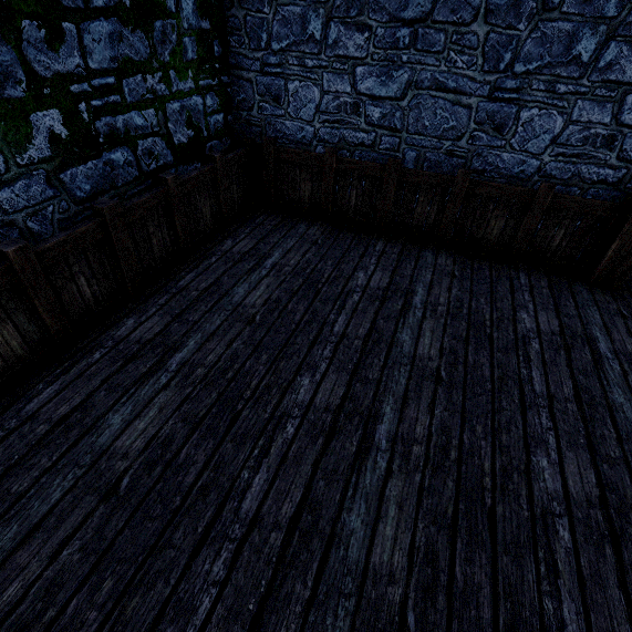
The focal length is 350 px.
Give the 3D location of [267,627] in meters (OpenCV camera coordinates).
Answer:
(-0.27, 1.70, 1.87)

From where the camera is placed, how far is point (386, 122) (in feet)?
16.0

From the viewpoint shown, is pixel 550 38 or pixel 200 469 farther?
pixel 550 38

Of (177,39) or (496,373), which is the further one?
(177,39)

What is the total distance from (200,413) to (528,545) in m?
2.51

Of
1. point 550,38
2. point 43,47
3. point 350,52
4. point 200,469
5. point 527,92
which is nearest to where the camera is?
point 200,469

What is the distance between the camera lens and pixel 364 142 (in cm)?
510

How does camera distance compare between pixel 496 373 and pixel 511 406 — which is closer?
pixel 511 406

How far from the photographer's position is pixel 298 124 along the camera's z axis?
207 inches

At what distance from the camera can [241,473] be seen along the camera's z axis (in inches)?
99.5

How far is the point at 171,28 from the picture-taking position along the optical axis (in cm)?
400

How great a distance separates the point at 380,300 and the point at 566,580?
9.54ft

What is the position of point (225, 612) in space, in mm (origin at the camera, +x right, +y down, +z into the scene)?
(-507, 1655, 1905)

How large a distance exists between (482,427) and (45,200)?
170 inches

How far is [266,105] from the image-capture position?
17.3 ft

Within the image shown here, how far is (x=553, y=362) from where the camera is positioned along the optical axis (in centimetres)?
369

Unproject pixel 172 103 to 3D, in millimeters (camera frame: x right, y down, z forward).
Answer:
(-1737, -2544, 4289)

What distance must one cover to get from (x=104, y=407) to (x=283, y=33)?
16.2 ft

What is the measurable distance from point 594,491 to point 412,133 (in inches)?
173

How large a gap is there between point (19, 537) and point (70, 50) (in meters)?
3.78

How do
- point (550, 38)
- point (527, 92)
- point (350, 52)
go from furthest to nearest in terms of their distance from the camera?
point (350, 52), point (527, 92), point (550, 38)

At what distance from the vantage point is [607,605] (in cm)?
209

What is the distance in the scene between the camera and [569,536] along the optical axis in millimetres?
2375
